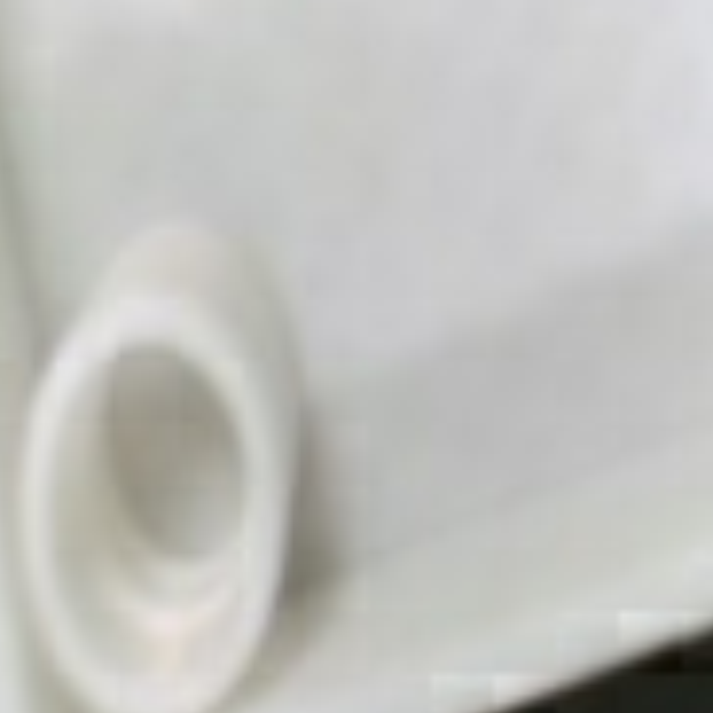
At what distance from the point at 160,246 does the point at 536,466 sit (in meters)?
0.057

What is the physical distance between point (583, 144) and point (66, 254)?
0.073 m

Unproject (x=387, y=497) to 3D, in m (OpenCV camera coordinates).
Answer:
(0.005, 0.012, 0.183)

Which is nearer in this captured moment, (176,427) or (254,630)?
(254,630)

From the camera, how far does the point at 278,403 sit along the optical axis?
6.56 inches

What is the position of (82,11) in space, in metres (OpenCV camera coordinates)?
(-0.037, -0.026, 0.174)

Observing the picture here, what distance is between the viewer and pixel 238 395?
0.157 metres

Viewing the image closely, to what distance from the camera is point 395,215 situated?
0.579ft

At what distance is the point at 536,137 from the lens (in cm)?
17.4

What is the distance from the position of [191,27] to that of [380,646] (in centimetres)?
5.4

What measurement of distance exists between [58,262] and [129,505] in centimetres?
2.2

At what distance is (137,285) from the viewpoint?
0.160 metres

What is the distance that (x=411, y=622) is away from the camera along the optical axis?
168 mm

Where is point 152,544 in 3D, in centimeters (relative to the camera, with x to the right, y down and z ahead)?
(-2.9, 1.5, 18.0)

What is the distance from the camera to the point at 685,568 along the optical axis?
0.155m

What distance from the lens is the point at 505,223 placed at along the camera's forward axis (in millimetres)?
176

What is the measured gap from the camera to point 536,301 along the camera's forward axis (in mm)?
178

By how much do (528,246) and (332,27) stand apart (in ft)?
0.107

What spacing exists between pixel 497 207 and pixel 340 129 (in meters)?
0.023
